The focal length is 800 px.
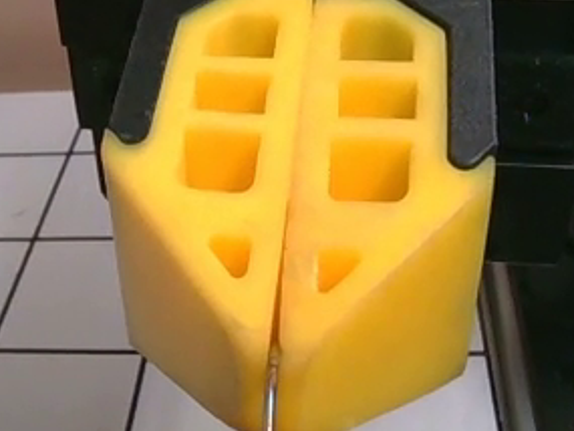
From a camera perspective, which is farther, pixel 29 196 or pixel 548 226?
pixel 29 196

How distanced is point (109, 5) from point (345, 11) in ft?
0.166

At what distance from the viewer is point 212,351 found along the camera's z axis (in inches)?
3.61

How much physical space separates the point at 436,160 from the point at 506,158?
0.203ft

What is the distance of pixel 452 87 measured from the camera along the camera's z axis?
107 mm

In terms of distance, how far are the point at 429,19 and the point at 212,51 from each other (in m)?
0.032

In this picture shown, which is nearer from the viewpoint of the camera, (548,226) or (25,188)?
(548,226)

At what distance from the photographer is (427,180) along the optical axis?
0.098 m

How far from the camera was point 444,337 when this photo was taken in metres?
0.106

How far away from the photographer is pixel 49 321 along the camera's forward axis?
500 mm

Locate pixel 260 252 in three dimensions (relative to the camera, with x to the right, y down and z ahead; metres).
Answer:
(-0.003, 0.004, 0.092)

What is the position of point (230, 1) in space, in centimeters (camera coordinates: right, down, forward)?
(-0.9, -3.2, 12.0)

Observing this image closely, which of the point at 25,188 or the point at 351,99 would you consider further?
the point at 25,188

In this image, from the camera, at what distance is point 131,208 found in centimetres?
9.8

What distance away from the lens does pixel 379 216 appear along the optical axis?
95 mm

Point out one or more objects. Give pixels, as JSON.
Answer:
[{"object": "keyring", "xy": [268, 427]}]

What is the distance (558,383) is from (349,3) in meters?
0.361

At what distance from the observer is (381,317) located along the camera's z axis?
3.64 inches
